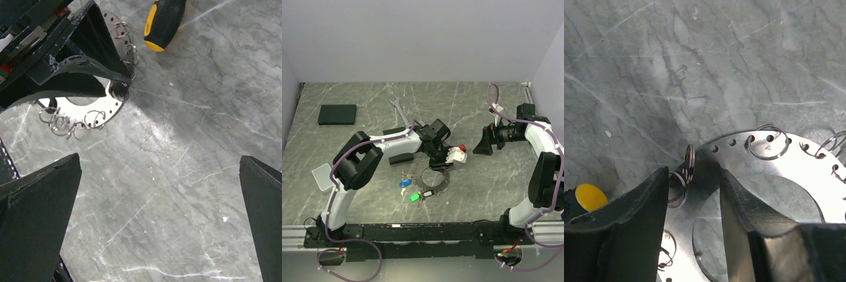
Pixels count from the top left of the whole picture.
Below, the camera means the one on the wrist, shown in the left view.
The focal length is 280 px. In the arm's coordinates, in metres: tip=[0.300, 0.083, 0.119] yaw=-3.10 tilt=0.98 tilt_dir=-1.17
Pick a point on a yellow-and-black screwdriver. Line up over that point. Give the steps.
Yellow-and-black screwdriver: pixel (165, 11)
Where the gripper would land: (221, 151)
Error right in the picture ~ -0.040 m
Error up in the picture ~ 0.122 m
Picture right, in the arm's axes = (cos(yaw), sin(yaw)) = (cos(-3.10), sin(-3.10)) = (-0.999, -0.042)
Picture up, in the arm's axes = (-sin(yaw), cos(yaw)) = (0.042, -0.999)
Move = error right * picture right + error up * picture up = -0.040 * (-0.999, -0.042) + 0.122 * (0.042, -0.999) = (0.045, -0.120) m
Goal = tip + move = (0.300, 0.083) + (0.045, -0.120) = (0.345, -0.037) m
Distance to move = sqrt(0.045**2 + (-0.120)**2) = 0.128 m
Lined up before moving (within 0.02 m)? 0.128 >= 0.02, so no
